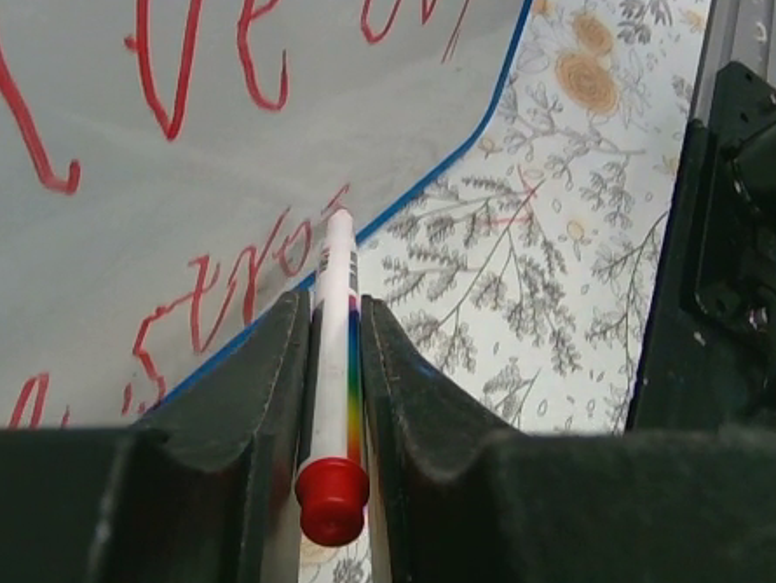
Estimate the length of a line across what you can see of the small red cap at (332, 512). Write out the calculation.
Real size ~ 1.1 cm
Endpoints: (332, 458), (332, 545)
Apparent size = 545 - 458 = 87 px
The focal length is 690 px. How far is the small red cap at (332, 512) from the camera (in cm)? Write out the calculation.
Distance from the camera = focal length * real size / apparent size = 690 * 1.1 / 87 = 8.7 cm
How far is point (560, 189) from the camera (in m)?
0.309
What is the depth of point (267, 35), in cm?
14.3
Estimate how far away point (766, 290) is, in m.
0.322
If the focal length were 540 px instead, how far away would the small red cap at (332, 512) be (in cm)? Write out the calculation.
Distance from the camera = focal length * real size / apparent size = 540 * 1.1 / 87 = 6.8 cm
